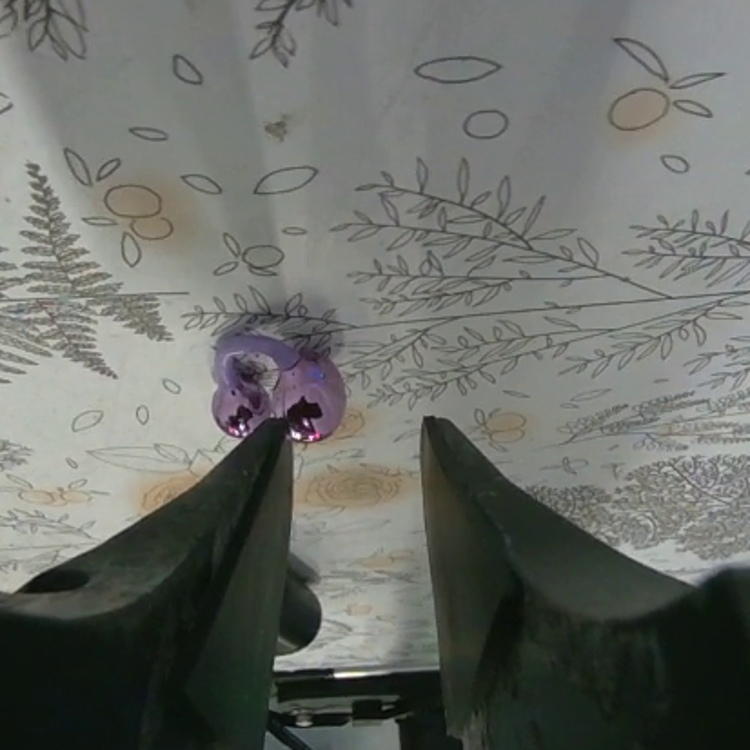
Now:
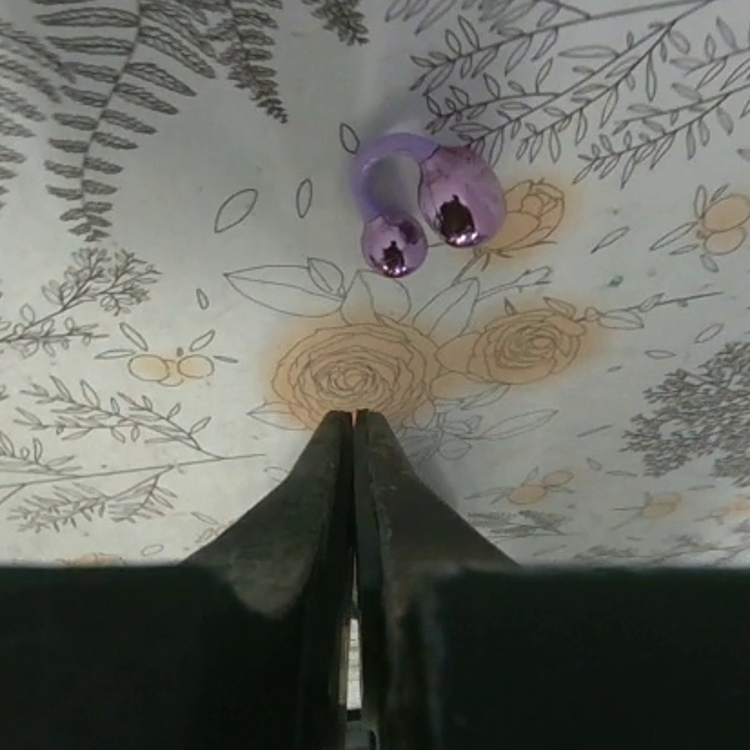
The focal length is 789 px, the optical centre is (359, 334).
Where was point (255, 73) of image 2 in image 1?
[84, 354]
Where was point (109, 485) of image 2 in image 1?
[19, 555]
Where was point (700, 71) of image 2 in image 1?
[458, 353]
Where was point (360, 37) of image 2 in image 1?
[166, 337]
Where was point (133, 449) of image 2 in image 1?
[34, 536]
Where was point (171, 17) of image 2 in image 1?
[8, 327]
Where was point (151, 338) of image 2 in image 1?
[34, 482]
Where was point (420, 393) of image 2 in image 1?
hidden
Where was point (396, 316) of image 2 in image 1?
hidden
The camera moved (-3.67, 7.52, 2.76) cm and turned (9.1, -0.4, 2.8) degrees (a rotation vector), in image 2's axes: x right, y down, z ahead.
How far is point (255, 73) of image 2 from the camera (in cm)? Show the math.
In image 1: (84, 354)
Lens distortion: small
With the camera's turn undone = (84, 354) rotated by (-9.1, 0.4, -2.8) degrees = (90, 494)
Disparity in y = 494 - 73 = 421 px
Pixels from centre = 494 - 334 = 160 px
Depth = (focal length × move down - pixels from centre × move ahead) / disparity = (789 × 7.52 - 160 × 2.76) / 421 = (5933.28 - 441.6) / 421 = 5491.68 / 421 = 13.0 cm
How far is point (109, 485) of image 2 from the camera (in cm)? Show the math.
In image 1: (19, 555)
Lens distortion: small
With the camera's turn undone = (19, 555) rotated by (-9.1, 0.4, -2.8) degrees = (20, 714)
Disparity in y = 714 - 485 = 229 px
Pixels from centre = 714 - 334 = 380 px
Depth = (focal length × move down - pixels from centre × move ahead) / disparity = (789 × 7.52 - 380 × 2.76) / 229 = (5933.28 - 1048.8) / 229 = 4884.48 / 229 = 21.3 cm
